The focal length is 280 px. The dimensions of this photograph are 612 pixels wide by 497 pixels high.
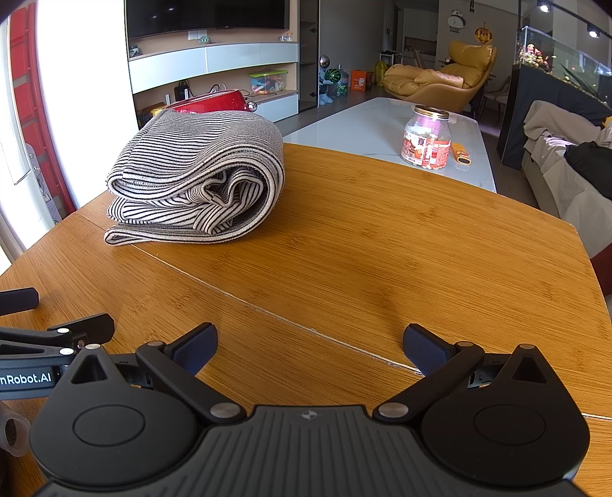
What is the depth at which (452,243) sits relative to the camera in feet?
0.719

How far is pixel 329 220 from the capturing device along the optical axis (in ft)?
0.791

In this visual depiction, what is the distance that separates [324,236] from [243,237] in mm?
64

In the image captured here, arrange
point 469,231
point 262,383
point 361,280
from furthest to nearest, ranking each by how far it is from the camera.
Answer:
point 469,231, point 361,280, point 262,383

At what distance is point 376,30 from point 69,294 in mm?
5795

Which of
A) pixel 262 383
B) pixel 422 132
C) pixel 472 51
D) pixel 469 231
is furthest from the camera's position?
pixel 472 51

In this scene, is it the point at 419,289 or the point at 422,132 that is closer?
the point at 419,289

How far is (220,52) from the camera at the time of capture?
4.969 ft

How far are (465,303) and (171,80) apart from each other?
1.869 metres

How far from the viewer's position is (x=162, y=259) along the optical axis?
0.205 metres

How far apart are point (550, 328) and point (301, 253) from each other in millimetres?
200

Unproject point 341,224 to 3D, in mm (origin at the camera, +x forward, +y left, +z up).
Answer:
(236, -27, 29)

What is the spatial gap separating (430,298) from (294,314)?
0.292 feet

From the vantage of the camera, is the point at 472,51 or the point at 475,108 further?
the point at 475,108

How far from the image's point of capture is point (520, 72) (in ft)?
4.383

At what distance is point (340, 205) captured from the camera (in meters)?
0.260

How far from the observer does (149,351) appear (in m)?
0.076

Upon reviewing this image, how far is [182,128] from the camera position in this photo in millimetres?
232

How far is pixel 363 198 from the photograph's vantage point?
0.270m

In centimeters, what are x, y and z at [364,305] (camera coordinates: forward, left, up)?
(17.3, -3.4, -2.8)

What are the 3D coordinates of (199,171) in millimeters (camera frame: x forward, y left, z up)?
(192, 81, 64)

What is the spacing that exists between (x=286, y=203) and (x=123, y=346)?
0.184 m

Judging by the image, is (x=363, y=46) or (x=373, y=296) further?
(x=363, y=46)
